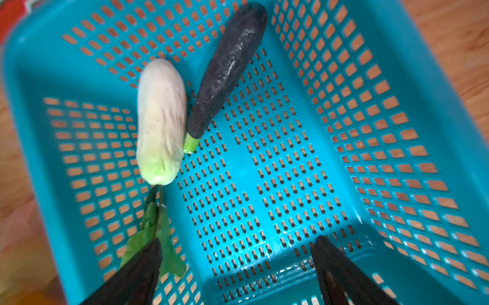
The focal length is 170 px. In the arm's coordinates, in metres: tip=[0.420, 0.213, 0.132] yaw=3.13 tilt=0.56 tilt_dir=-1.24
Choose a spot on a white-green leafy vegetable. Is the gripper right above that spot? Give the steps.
White-green leafy vegetable: at (162, 97)
Where the gripper would land: (256, 198)
Offset right in the picture ≈ -0.093 m
Offset up in the picture ≈ 0.104 m
Picture right, in the arm's axes = (cos(yaw), sin(yaw)) = (cos(3.13), sin(3.13)) = (-1.000, 0.012)
Picture up, in the arm's axes = (-sin(yaw), cos(yaw)) = (-0.012, -1.000)
Move = offset right × picture right + offset up × picture up = -0.093 × (-1.000, 0.012) + 0.104 × (-0.012, -1.000) = (0.092, -0.105) m
Target = tip + move = (0.420, 0.213) + (0.092, -0.105) = (0.512, 0.108) m
Distance to move = √(0.092² + (-0.105)²) = 0.140 m
Lined up (within 0.02 m)? 0.140 ≥ 0.02, so no
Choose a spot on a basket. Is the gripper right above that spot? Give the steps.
Basket: at (342, 148)
Where the gripper would land: (256, 198)
Offset right in the picture ≈ 0.091 m
Offset up in the picture ≈ 0.054 m
Picture right, in the arm's axes = (cos(yaw), sin(yaw)) = (cos(3.13), sin(3.13)) = (-1.000, 0.012)
Picture up, in the arm's axes = (-sin(yaw), cos(yaw)) = (-0.012, -1.000)
Move = offset right × picture right + offset up × picture up = 0.091 × (-1.000, 0.012) + 0.054 × (-0.012, -1.000) = (-0.092, -0.053) m
Target = tip + move = (0.420, 0.213) + (-0.092, -0.053) = (0.328, 0.160) m
Distance to move = √((-0.092)² + (-0.053)²) = 0.106 m
Lined up (within 0.02 m)? 0.106 ≥ 0.02, so no
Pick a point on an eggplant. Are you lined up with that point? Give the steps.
Eggplant: at (240, 41)
Where the gripper would land: (256, 198)
Offset right in the picture ≈ -0.012 m
Offset up in the picture ≈ 0.155 m
Picture right, in the arm's axes = (cos(yaw), sin(yaw)) = (cos(3.13), sin(3.13)) = (-1.000, 0.012)
Picture up, in the arm's axes = (-sin(yaw), cos(yaw)) = (-0.012, -1.000)
Move = offset right × picture right + offset up × picture up = -0.012 × (-1.000, 0.012) + 0.155 × (-0.012, -1.000) = (0.010, -0.155) m
Target = tip + move = (0.420, 0.213) + (0.010, -0.155) = (0.430, 0.058) m
Distance to move = √(0.010² + (-0.155)²) = 0.155 m
Lined up (within 0.02 m)? 0.155 ≥ 0.02, so no
